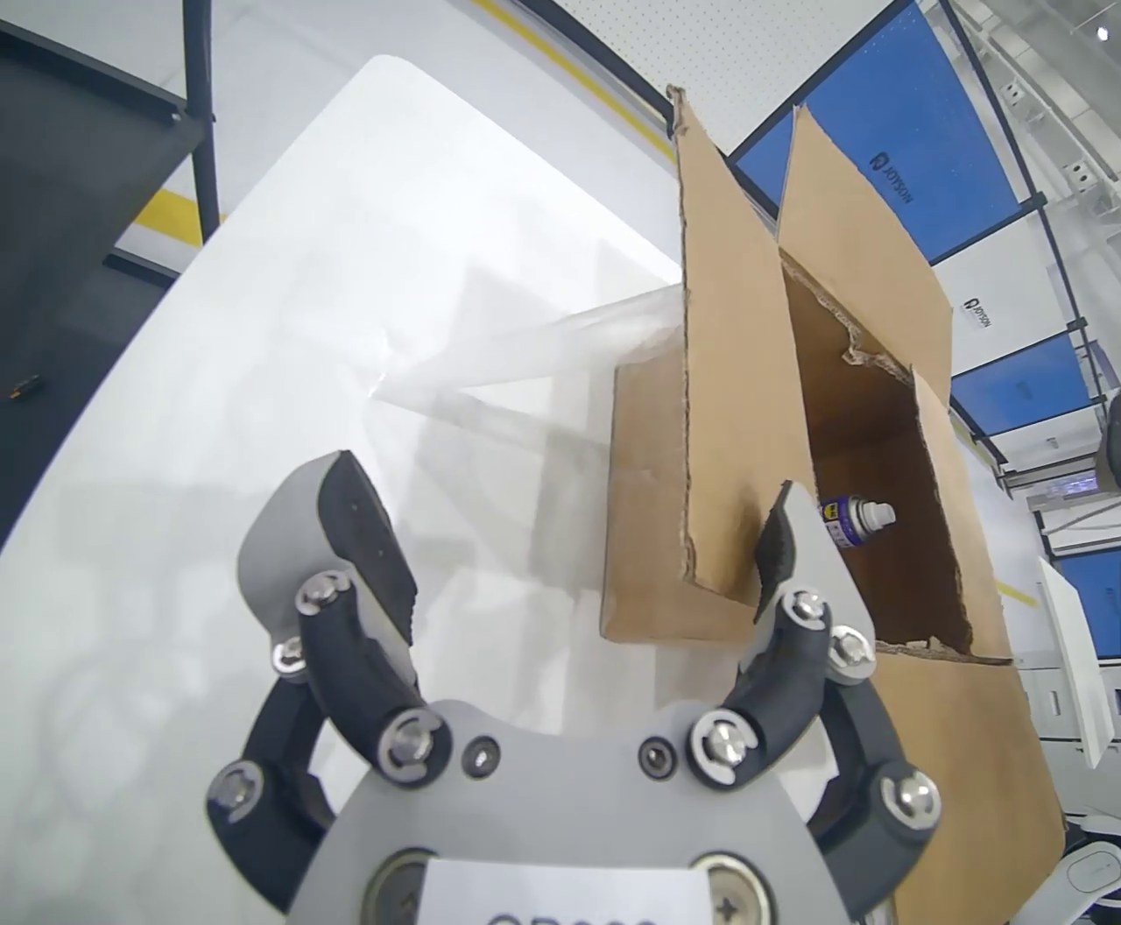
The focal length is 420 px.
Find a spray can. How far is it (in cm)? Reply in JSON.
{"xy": [854, 518], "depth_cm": 34.1}
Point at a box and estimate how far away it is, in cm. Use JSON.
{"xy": [819, 415], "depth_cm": 41.7}
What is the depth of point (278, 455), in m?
0.214
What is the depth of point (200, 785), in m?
0.159
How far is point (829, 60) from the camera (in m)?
1.690
